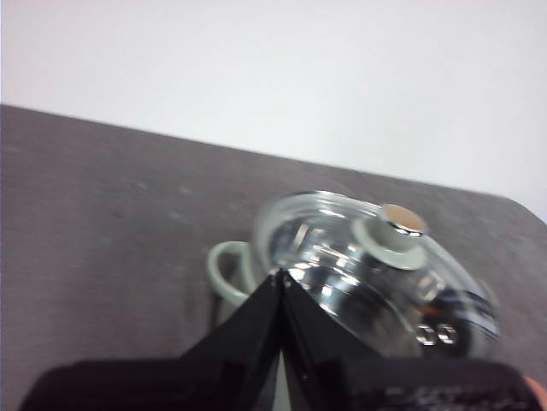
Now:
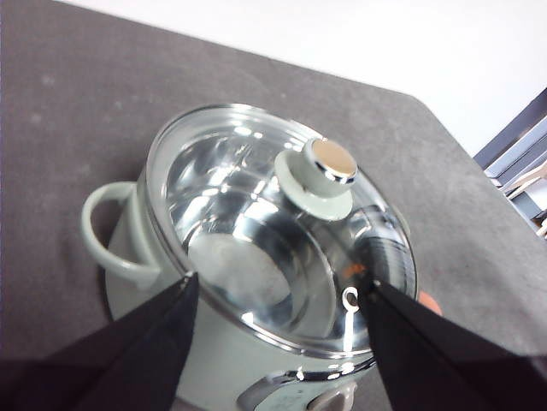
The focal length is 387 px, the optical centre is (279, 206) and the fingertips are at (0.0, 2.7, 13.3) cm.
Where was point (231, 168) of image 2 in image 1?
[319, 246]
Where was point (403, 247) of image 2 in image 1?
[488, 311]
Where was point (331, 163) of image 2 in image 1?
[402, 222]
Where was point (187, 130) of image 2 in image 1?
[284, 211]
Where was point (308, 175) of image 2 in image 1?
[383, 232]
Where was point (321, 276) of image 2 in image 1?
[403, 335]
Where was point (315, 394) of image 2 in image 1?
out of view
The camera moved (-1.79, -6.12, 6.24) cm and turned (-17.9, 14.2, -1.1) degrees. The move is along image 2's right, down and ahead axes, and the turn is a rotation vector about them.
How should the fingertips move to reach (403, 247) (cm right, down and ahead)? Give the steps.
Same point in image 1: (488, 311)
Lens distortion: small
Corrected for the turn = (488, 311) rotated by (17.9, -14.2, 1.1) degrees = (371, 186)
Shift in y = 186 - 247 = -61 px
Pixels from centre = 186 - 206 = -20 px
Depth = (focal length * move down - pixels from centre * move ahead) / shift = (387 * (-6.12) - (-20) * 6.24) / (-61) = (-2368.44 - (-124.8)) / (-61) = -2243.64 / (-61) = 36.8 cm
Right of the camera = (x - centre x) * depth / focal length = (403 - 279) * 36.8 / 387 = 11.8 cm
Down from the camera = (y - centre y) * depth / focal length = (247 - 206) * 36.8 / 387 = 3.9 cm
Offset = (right, down, depth) - fingertips = (11.8, 3.9, 36.8) - (0.0, 2.7, 13.3) = (11.8, 1.2, 23.5) cm
Between the fingers? no
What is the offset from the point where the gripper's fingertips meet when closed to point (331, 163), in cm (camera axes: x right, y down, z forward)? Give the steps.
Same point in image 1: (402, 222)
Lens distortion: small
Corrected for the turn = (402, 222) rotated by (17.9, -14.2, 1.1) degrees = (305, 101)
Shift in y = 101 - 163 = -62 px
Pixels from centre = 101 - 206 = -105 px
Depth = (focal length * move down - pixels from centre * move ahead) / shift = (387 * (-6.12) - (-105) * 6.24) / (-62) = (-2368.44 - (-655.2)) / (-62) = -1713.24 / (-62) = 27.6 cm
Right of the camera = (x - centre x) * depth / focal length = (331 - 279) * 27.6 / 387 = 3.7 cm
Down from the camera = (y - centre y) * depth / focal length = (163 - 206) * 27.6 / 387 = -3.1 cm
Offset = (right, down, depth) - fingertips = (3.7, -3.1, 27.6) - (0.0, 2.7, 13.3) = (3.7, -5.8, 14.3) cm
Between the fingers? no
